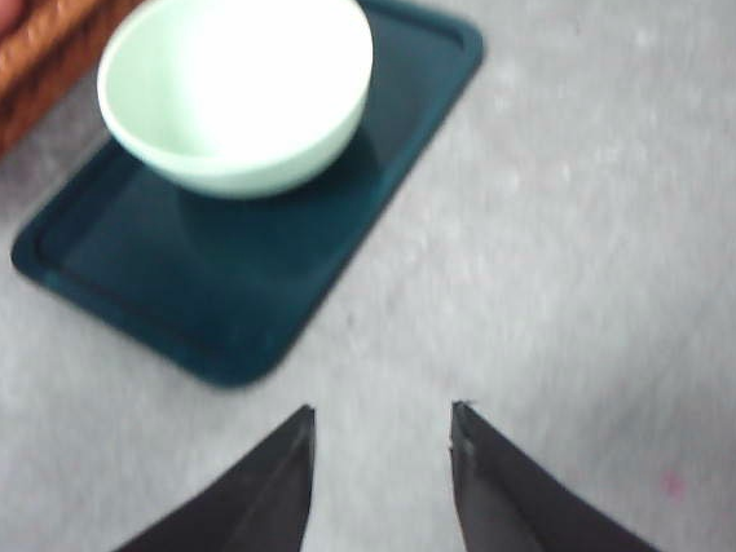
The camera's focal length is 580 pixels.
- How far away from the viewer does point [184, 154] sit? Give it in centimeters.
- Depth: 31 centimeters.
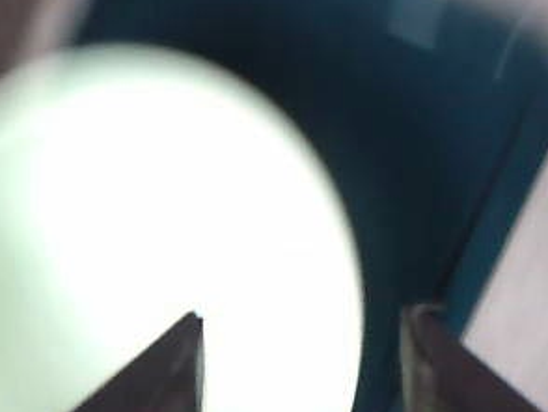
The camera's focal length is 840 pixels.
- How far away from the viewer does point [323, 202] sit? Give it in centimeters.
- Depth: 22 centimeters.
